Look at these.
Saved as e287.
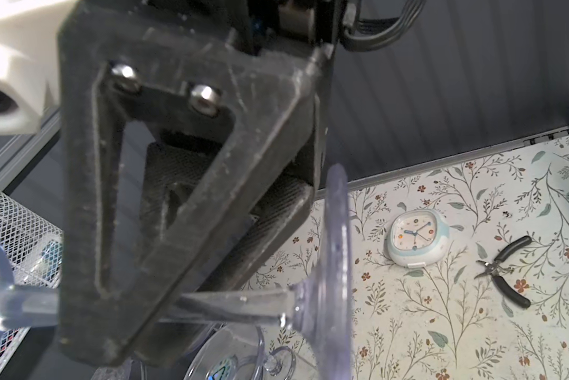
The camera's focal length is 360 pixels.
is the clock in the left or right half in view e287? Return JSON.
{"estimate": "right"}
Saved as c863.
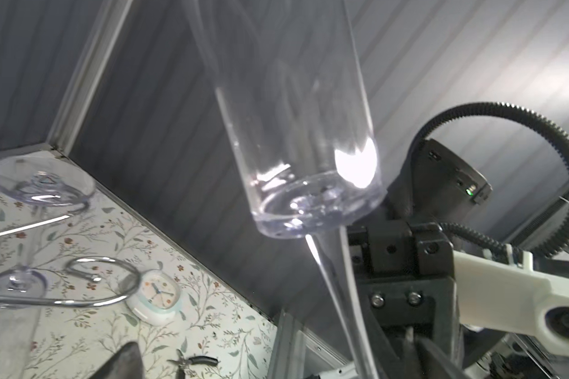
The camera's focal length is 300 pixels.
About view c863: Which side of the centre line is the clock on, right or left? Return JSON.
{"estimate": "left"}
